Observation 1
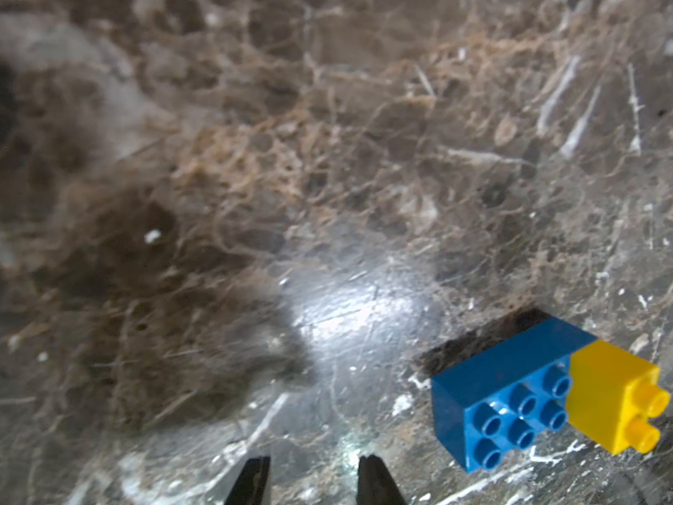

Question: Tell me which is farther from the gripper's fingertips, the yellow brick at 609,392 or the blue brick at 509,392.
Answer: the yellow brick

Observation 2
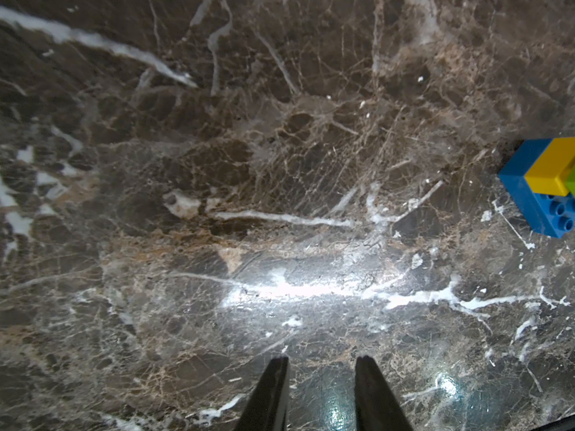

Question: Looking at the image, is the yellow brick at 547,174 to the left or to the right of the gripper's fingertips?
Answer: right

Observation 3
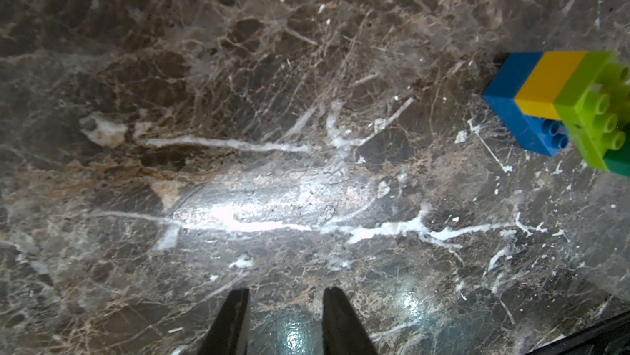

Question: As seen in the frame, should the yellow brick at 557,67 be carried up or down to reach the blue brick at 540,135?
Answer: down

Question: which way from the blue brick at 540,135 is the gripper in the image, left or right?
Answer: left

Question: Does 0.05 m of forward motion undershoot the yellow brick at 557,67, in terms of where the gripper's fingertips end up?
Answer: yes

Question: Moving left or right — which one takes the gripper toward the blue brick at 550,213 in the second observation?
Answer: right

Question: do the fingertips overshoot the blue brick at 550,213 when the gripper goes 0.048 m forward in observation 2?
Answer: no

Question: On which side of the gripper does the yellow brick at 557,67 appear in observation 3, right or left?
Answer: right

